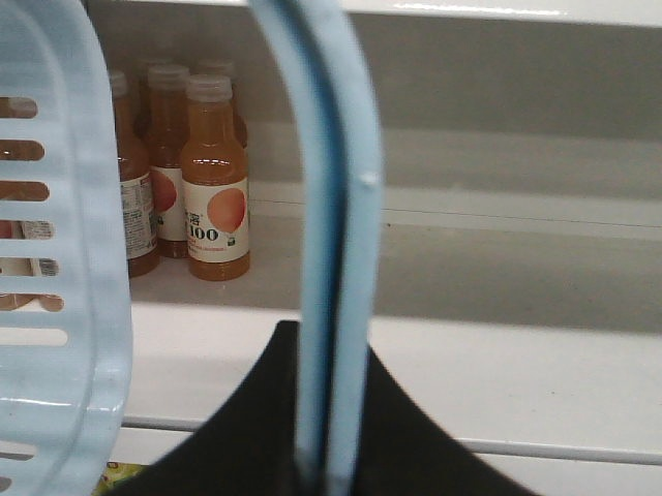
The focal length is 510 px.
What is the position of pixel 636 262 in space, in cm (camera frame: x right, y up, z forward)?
(37.3, -4.2, 59.9)

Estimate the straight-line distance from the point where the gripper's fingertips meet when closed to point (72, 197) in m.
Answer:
0.146

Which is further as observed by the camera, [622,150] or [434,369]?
[622,150]

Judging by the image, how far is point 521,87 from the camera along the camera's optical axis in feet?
1.890

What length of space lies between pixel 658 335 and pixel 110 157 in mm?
510

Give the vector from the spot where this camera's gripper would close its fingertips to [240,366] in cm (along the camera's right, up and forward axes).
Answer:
(-6.3, -8.4, 29.7)

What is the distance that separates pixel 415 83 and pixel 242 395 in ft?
1.796

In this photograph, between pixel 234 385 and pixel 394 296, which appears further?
pixel 394 296

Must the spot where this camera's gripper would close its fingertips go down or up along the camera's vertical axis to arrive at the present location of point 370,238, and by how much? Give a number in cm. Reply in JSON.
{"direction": "up", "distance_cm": 2.8}

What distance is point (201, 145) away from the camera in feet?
1.531

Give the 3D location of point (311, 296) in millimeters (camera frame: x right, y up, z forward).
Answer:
(-1, -11, 80)

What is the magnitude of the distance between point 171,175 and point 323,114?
460 mm

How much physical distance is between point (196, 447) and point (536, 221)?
0.652m

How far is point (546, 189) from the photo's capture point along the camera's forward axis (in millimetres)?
631

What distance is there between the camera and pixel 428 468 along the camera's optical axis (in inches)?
2.55

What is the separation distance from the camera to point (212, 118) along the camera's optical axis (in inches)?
18.07

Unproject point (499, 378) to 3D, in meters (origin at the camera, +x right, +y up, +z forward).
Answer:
(0.148, -0.124, 0.417)

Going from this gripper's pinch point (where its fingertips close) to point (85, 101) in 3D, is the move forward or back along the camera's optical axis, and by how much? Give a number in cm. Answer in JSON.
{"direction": "forward", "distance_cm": 8.4}

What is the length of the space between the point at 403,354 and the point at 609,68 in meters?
0.394

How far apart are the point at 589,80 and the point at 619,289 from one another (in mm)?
232

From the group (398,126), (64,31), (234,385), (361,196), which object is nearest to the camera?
(361,196)

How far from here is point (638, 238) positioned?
646 millimetres

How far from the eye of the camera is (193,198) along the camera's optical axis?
0.476 m

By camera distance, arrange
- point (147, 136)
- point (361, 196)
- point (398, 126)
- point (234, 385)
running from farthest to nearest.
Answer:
point (398, 126)
point (147, 136)
point (234, 385)
point (361, 196)

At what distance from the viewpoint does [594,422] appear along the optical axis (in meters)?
0.384

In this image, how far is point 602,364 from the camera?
1.461 ft

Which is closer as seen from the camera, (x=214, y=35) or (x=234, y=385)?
(x=234, y=385)
